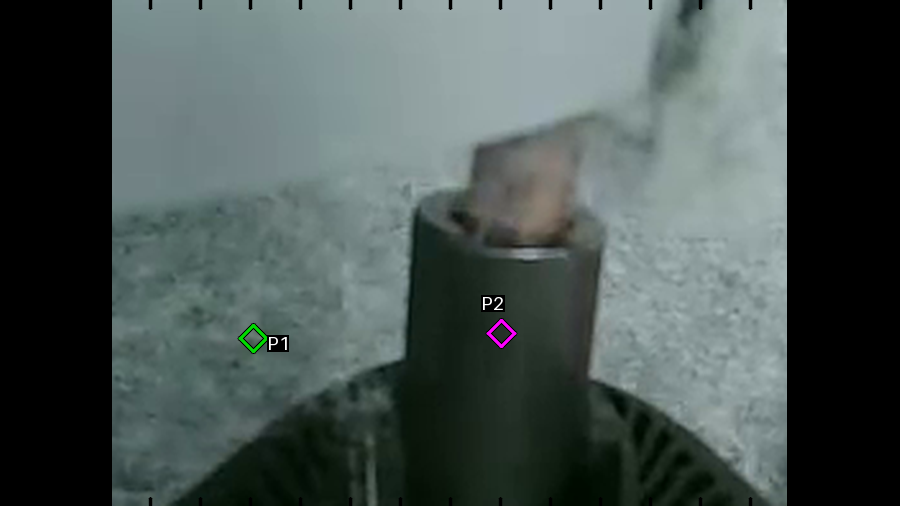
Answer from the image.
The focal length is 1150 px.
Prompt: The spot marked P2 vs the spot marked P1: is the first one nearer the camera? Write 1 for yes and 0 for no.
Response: 1

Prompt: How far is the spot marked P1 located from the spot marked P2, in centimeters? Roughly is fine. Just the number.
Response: 14

